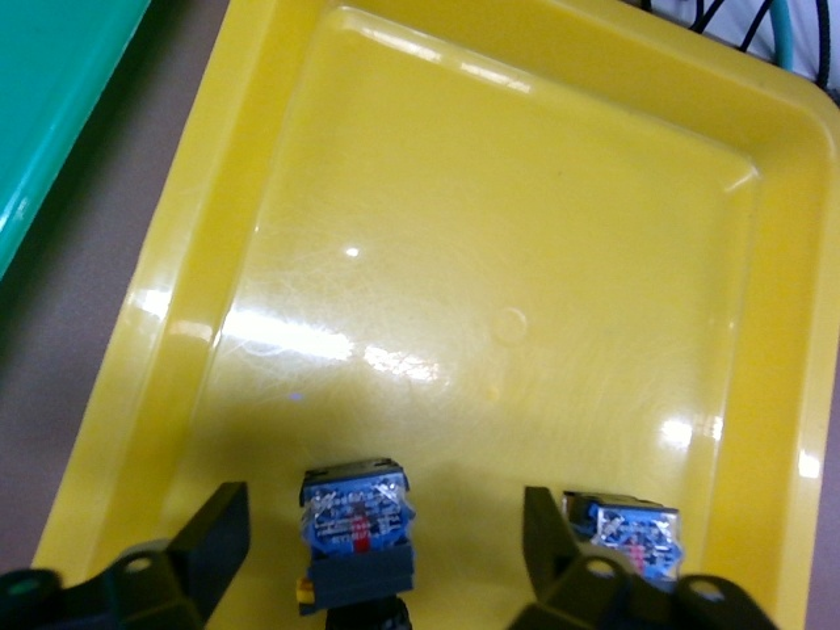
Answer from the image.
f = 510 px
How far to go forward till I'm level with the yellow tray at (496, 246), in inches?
Still 2.3 inches.

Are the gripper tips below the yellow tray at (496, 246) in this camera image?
Yes.

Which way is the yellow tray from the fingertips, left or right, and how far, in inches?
1.7 inches to the right, approximately.

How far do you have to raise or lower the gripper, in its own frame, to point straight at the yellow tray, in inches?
Estimate: 3.3 inches up.

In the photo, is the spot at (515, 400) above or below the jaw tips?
In the photo, the spot at (515, 400) is above the jaw tips.

